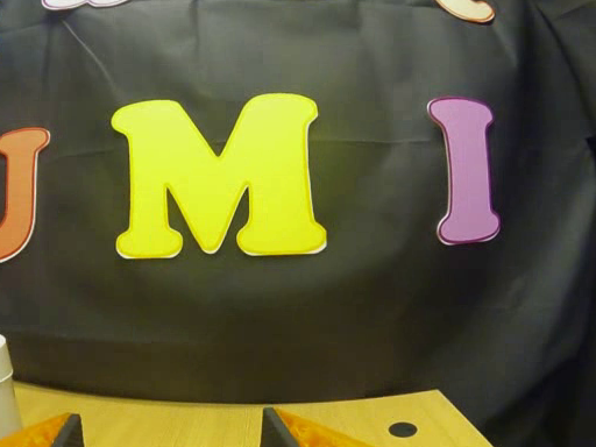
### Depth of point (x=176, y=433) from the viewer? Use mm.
The depth is 529 mm.

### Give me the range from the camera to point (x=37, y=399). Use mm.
About 536 mm from the camera.

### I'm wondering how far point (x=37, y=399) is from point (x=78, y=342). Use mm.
The distance is about 183 mm.

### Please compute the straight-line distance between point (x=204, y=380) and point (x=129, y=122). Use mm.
The distance is about 573 mm.

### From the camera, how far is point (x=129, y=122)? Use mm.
I'd say 611 mm.

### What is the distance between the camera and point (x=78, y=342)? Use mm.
584 mm, roughly.

